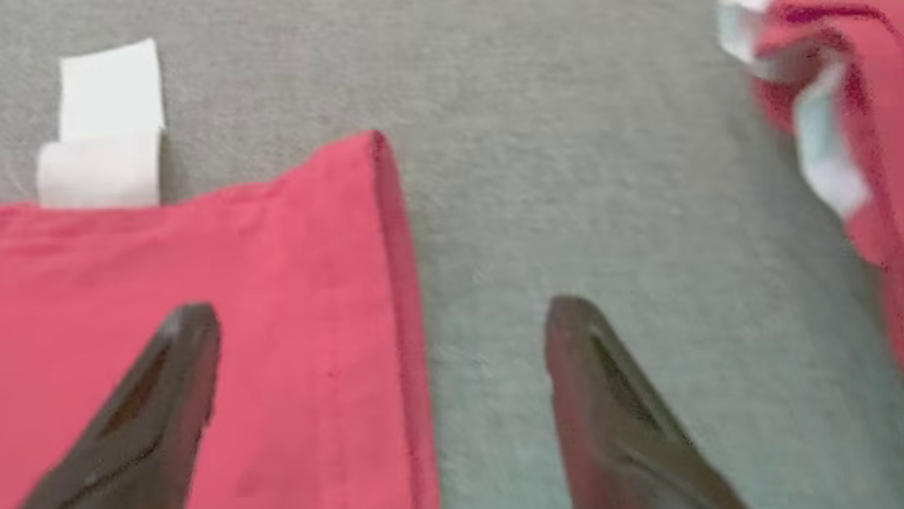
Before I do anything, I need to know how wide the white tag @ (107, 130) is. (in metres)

0.026 m

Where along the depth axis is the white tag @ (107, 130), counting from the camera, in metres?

0.197 m

